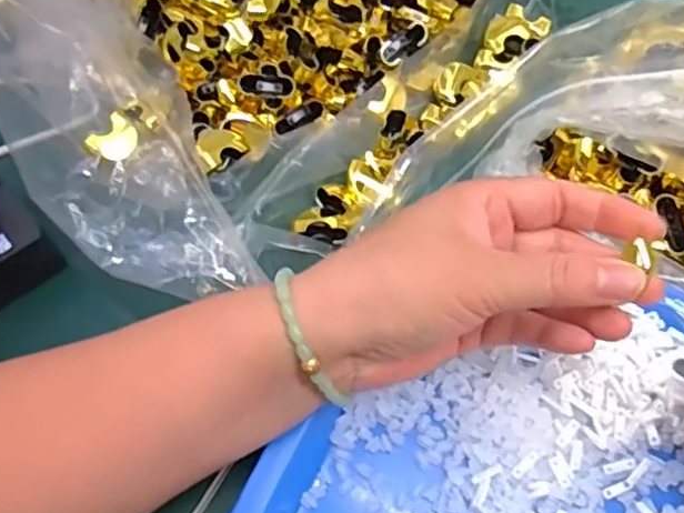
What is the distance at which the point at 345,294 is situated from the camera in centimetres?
25.3

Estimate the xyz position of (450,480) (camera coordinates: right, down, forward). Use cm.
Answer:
(4.9, 10.1, 30.1)

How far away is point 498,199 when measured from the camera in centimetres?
28.0

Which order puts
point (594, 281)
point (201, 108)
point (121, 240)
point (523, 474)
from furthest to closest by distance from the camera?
point (201, 108) > point (121, 240) > point (523, 474) > point (594, 281)

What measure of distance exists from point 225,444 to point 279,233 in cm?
12.0

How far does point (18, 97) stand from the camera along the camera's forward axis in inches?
13.24

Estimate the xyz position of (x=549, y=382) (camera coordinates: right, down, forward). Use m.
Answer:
(0.097, 0.060, 0.314)

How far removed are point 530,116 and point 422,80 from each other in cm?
8.4

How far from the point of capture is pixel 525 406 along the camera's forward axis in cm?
30.8

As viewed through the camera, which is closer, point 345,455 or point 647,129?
point 345,455

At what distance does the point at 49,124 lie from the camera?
356 millimetres

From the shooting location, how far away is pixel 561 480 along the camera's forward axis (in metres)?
0.295

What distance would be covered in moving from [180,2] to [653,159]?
0.860 feet

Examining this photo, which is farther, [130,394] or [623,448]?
[623,448]

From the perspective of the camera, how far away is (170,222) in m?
0.322

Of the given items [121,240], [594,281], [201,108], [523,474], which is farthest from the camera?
[201,108]

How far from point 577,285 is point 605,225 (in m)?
0.044

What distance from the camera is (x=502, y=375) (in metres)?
0.316

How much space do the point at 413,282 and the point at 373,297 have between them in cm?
1.6

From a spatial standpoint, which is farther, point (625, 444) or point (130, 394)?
point (625, 444)

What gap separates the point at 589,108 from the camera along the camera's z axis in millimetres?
353

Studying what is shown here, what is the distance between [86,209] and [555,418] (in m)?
0.237

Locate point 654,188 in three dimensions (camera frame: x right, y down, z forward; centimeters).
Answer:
(15.7, -3.3, 34.6)
